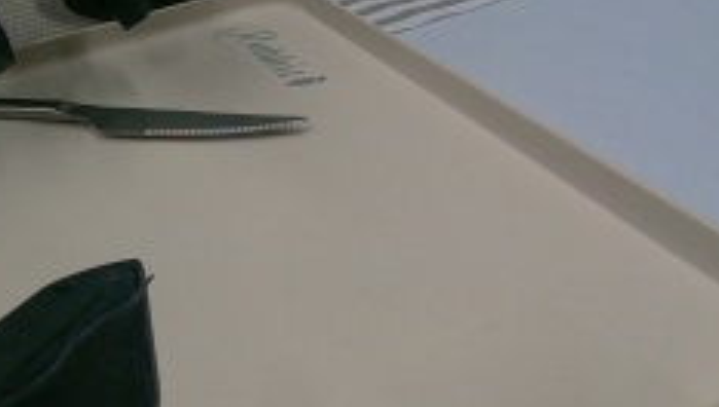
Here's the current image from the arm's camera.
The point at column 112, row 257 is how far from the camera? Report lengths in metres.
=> It's roughly 0.247 metres from the lens.
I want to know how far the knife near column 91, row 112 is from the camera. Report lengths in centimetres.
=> The depth is 33.2 centimetres.
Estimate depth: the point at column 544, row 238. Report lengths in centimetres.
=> 22.6 centimetres.
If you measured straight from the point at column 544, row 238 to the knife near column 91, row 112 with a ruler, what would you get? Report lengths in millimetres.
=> It comes to 225 millimetres.
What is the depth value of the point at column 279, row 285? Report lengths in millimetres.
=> 224 millimetres or so.
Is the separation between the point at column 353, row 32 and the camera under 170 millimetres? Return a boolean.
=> false
